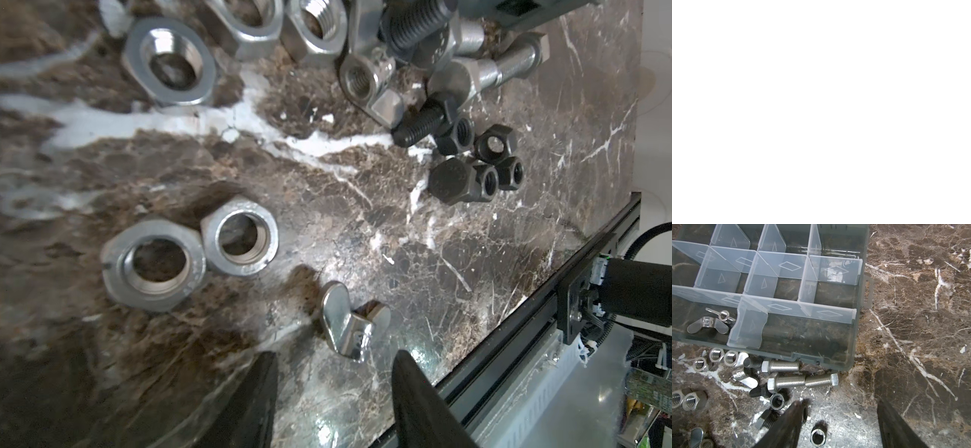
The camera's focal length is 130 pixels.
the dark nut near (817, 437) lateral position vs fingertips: 30 mm to the left.
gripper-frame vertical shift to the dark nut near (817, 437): 106 mm down.
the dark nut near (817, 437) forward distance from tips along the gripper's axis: 33 mm.
